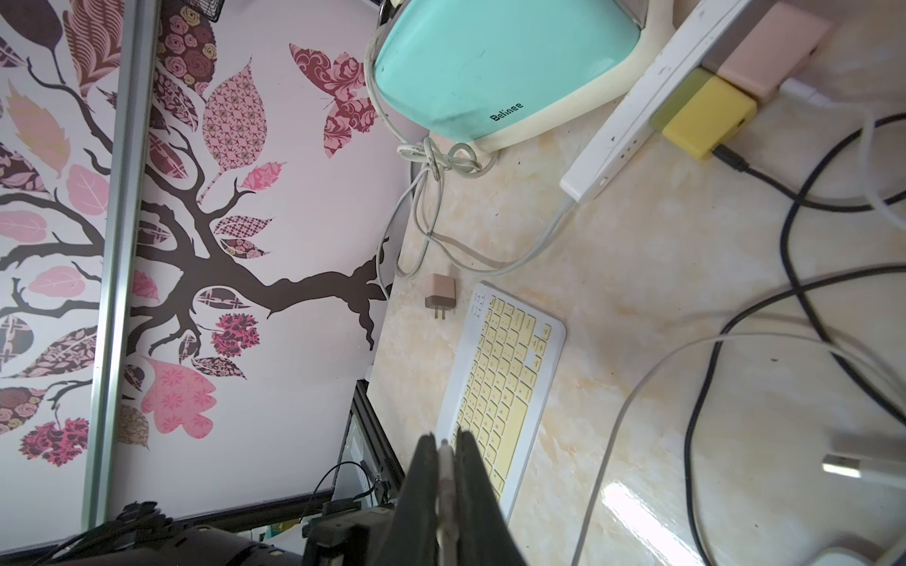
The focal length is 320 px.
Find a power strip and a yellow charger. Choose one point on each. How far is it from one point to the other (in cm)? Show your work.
Power strip: pixel (624, 132), depth ≈ 25.2 cm
Yellow charger: pixel (706, 111), depth ≈ 21.7 cm
Difference across the image ≈ 3.6 cm
Depth difference = 25.2 − 21.7 = 3.5 cm
Straight-line distance = √(difference across the image² + depth difference²) = √(3.6² + 3.5²) = 5.0 cm
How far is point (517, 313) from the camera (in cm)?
36.6
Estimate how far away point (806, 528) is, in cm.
17.5
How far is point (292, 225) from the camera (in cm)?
60.8
